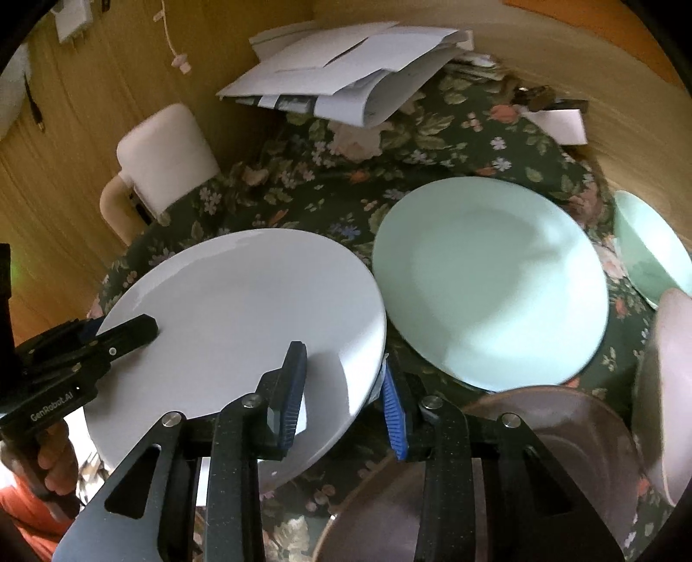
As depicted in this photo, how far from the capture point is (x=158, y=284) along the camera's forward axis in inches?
6.85

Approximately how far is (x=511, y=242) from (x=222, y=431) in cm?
21.9

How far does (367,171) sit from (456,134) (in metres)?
0.100

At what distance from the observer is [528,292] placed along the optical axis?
0.500 feet

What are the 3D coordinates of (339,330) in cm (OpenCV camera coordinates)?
(0.0, 2.1, 12.5)

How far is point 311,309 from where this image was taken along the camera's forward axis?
0.459 ft

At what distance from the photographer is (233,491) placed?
0.140 feet

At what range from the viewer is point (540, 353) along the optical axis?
0.408ft

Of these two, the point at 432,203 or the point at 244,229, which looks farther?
the point at 244,229

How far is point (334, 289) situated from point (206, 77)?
0.904 ft

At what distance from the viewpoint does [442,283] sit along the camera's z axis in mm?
172

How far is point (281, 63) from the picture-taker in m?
0.180

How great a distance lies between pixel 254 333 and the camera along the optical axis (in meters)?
0.144

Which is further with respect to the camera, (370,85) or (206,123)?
(206,123)

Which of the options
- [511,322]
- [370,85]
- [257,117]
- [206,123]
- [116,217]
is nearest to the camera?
[370,85]

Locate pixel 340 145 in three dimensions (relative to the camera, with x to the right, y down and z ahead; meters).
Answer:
(0.002, -0.130, 0.224)

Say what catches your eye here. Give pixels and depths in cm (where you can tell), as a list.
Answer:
- white plate [242, 329]: 14.8 cm
- brown plate [597, 461]
- green bowl [648, 246]
- pale pink dish [665, 389]
- mint green plate [493, 281]: 16.5 cm

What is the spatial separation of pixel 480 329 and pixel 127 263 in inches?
11.06
